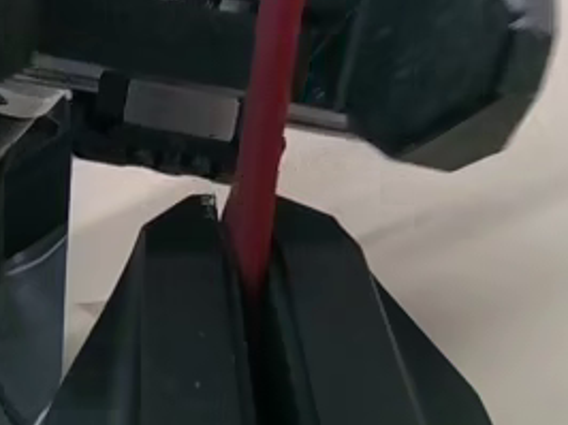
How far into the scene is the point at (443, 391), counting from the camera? about 2.8 in
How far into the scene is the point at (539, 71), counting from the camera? about 3.4 in
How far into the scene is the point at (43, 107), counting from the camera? about 10.3 in
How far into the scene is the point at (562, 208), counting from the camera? about 11.7 in
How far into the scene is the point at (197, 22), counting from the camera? about 5.1 in
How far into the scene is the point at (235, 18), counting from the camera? about 5.2 in
